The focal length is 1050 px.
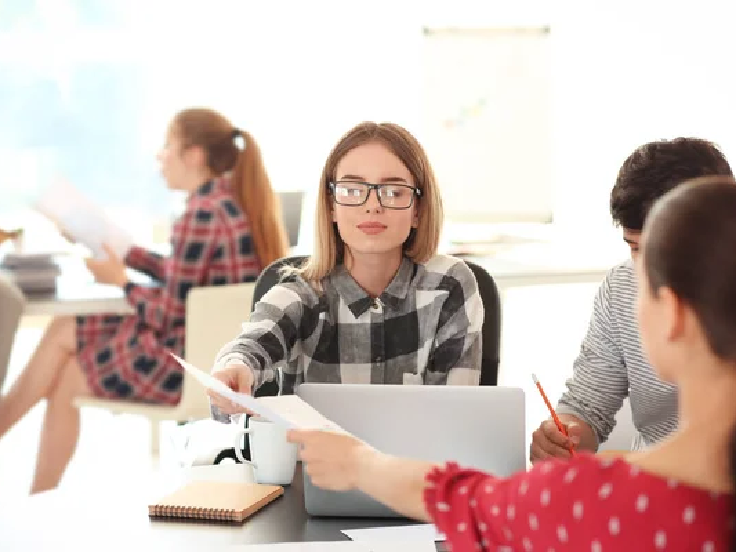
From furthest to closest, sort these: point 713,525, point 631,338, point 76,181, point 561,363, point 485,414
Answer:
point 76,181 → point 561,363 → point 631,338 → point 485,414 → point 713,525

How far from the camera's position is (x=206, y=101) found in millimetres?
4876

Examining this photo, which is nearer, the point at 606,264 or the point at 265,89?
the point at 606,264

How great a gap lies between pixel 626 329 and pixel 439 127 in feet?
11.8

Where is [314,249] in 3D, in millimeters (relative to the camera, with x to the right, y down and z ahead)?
(-94, -47, 1832)

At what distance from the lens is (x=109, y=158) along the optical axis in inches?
177

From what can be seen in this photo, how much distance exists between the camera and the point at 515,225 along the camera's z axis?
5.46 m

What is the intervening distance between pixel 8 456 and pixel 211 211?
47.0 inches

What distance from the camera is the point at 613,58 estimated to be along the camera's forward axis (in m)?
5.46

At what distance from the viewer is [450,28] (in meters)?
5.21

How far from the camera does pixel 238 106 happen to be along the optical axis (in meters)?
5.00

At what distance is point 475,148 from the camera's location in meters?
5.29

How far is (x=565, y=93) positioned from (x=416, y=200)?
387cm

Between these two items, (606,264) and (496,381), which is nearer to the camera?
(496,381)

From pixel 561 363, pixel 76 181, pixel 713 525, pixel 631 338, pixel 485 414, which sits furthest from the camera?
pixel 76 181

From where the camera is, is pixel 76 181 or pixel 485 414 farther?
pixel 76 181

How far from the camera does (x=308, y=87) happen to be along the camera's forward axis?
5117 millimetres

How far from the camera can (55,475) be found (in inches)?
146

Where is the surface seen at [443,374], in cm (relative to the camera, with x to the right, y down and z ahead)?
(13, 17, 177)

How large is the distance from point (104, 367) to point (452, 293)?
2082mm

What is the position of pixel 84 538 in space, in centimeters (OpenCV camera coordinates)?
(-33, 30, 121)

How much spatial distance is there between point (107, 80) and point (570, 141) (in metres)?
2.41

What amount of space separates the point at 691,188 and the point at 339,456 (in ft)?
1.46
